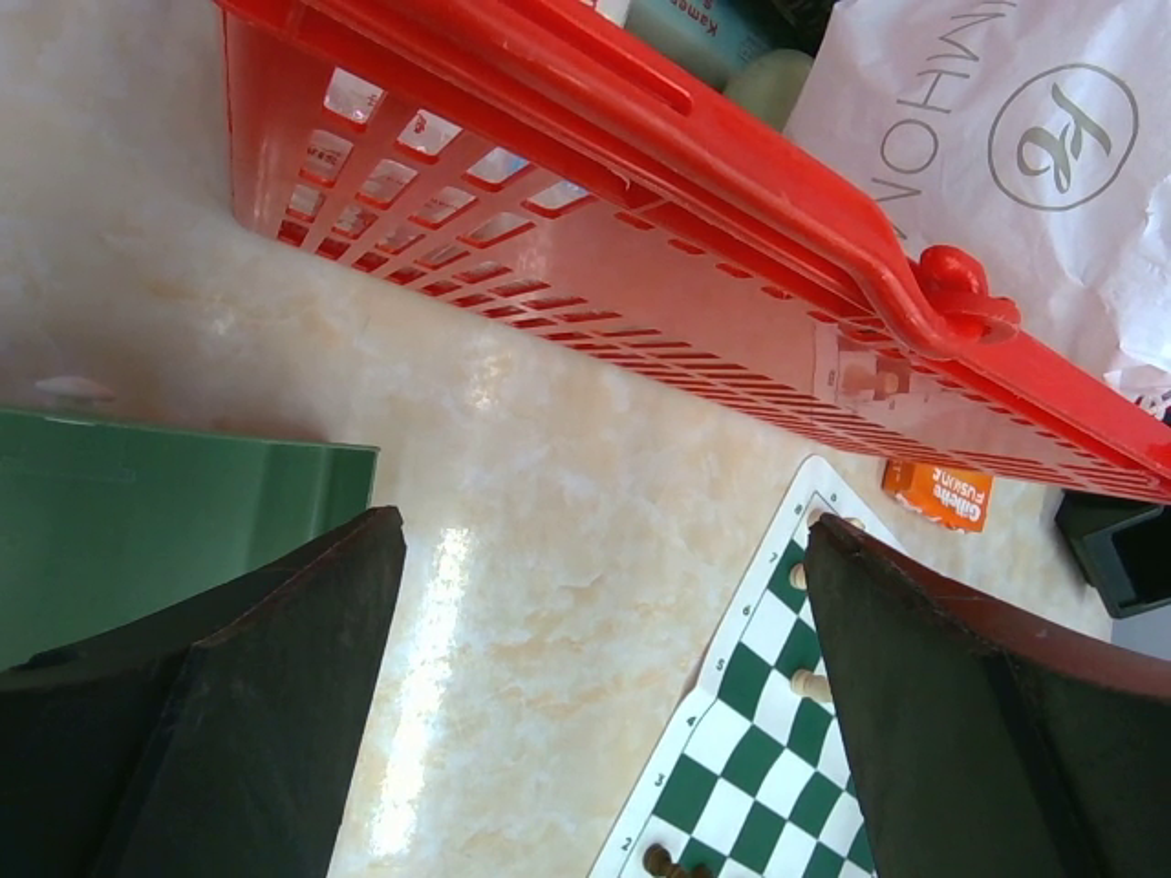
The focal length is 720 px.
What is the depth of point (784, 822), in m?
0.457
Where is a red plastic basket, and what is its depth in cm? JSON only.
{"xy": [807, 278], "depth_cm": 13.5}
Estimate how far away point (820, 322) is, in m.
0.193
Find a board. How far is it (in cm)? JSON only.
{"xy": [741, 791], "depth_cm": 43.6}
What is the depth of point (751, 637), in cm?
43.9
